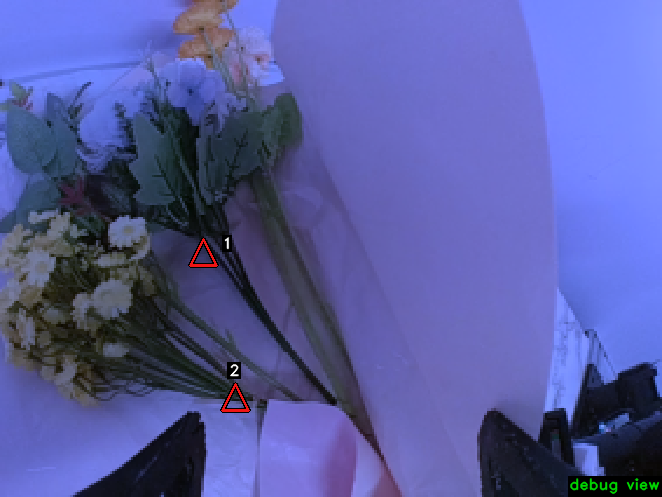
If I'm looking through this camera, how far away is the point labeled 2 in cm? 21.1 cm
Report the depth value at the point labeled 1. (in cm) 26.2 cm
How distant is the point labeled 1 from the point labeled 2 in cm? 11.5 cm
